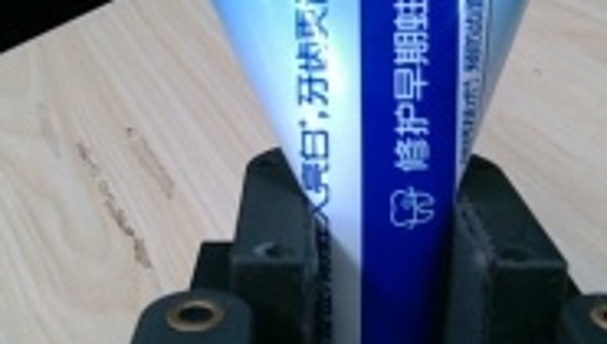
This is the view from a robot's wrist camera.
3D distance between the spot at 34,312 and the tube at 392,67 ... 9.6 inches
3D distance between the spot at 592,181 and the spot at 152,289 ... 7.0 inches
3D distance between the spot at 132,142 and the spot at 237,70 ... 2.6 inches
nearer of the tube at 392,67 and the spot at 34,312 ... the tube at 392,67
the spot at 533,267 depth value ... 2.9 inches
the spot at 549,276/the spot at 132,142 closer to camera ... the spot at 549,276
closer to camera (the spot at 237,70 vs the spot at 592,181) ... the spot at 592,181
